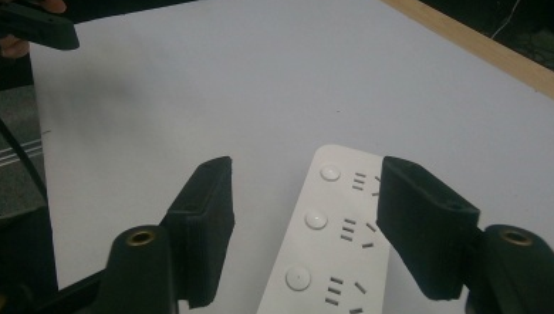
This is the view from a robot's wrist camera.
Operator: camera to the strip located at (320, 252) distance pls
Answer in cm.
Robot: 19.7 centimetres.
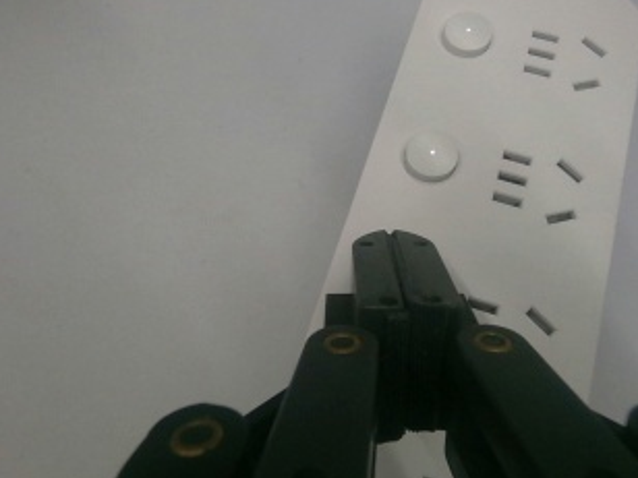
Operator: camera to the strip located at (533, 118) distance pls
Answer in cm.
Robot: 12.4 centimetres.
